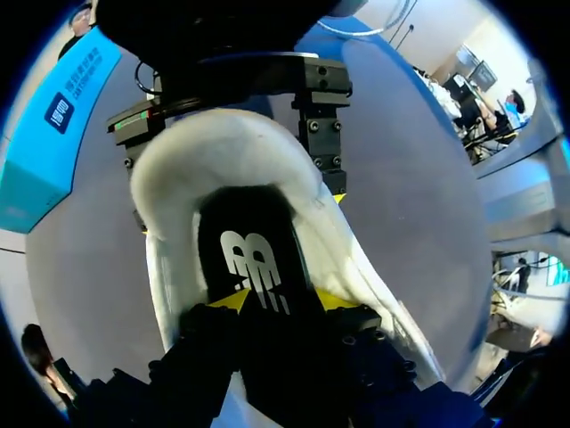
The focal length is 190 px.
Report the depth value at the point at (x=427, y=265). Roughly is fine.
~16 cm

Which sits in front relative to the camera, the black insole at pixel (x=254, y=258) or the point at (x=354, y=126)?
the black insole at pixel (x=254, y=258)

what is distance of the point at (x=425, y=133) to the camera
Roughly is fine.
~19 cm

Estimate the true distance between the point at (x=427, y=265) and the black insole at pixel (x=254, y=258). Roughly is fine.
~19 cm

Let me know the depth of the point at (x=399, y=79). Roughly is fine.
~21 cm

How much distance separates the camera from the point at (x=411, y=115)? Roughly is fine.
~20 cm

